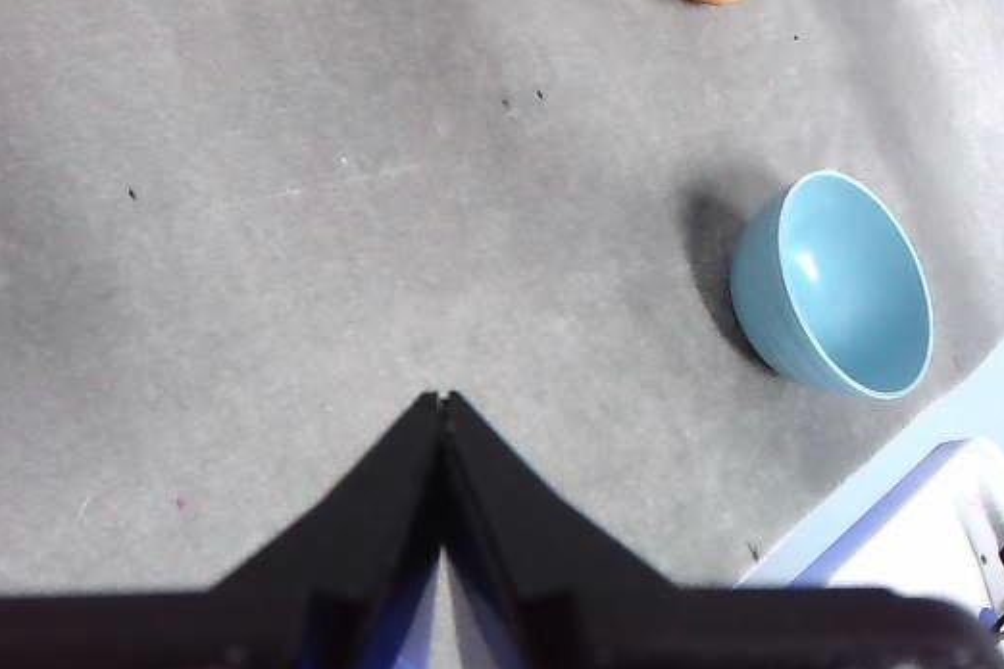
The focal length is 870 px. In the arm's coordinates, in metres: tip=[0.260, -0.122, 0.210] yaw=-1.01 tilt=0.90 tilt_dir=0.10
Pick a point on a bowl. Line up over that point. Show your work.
Bowl: pixel (829, 287)
Where the gripper would land: (140, 560)
Error right in the picture: about 0.364 m
Error up in the picture: about 0.161 m
Picture right, in the arm's axes = (cos(yaw), sin(yaw)) = (cos(-1.01), sin(-1.01)) = (0.532, -0.847)
Picture up, in the arm's axes = (-sin(yaw), cos(yaw)) = (0.847, 0.532)
Move = error right * picture right + error up * picture up = 0.364 * (0.532, -0.847) + 0.161 * (0.847, 0.532) = (0.330, -0.223) m
Target = tip + move = (0.260, -0.122) + (0.330, -0.223) = (0.590, -0.345) m
Length of the move = sqrt(0.330^2 + (-0.223)^2) = 0.398 m
Lined up already (within 0.02 m)? 0.398 >= 0.02, so no
